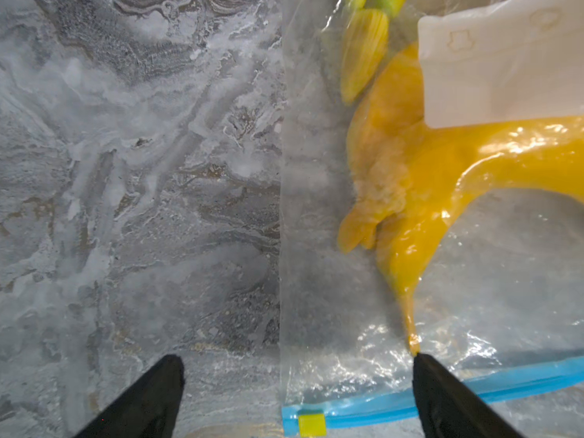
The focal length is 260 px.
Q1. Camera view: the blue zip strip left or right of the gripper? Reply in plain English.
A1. Relative to the end effector, the blue zip strip falls on the right.

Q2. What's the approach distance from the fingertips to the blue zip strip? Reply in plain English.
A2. The along-axis distance from the fingertips to the blue zip strip works out to 1.1in.

